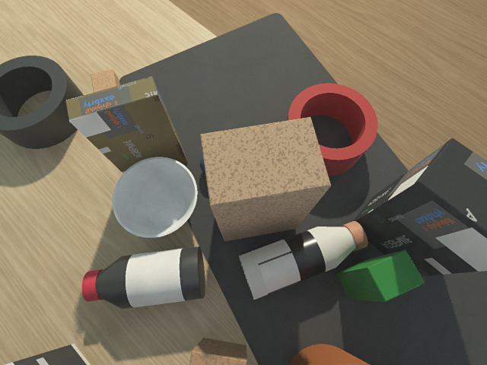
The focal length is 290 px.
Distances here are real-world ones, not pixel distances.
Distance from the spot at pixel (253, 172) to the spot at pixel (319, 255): 0.13 m
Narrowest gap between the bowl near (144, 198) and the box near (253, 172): 0.02 m
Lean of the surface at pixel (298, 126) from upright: 90°
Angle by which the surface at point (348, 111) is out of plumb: 0°
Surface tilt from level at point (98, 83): 0°
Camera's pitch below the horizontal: 70°
